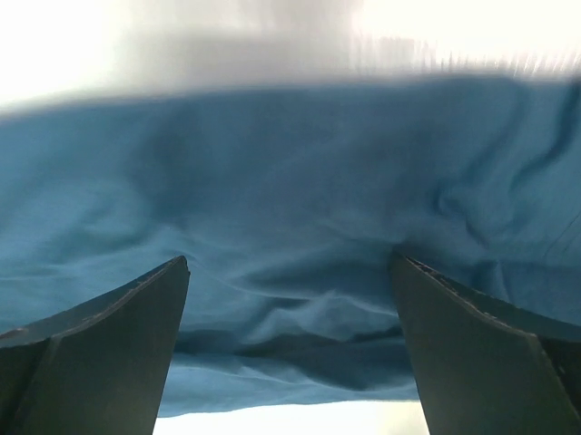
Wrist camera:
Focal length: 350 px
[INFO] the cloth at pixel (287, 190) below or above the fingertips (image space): above
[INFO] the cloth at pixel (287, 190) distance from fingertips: 34 millimeters
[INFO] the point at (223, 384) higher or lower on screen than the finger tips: lower
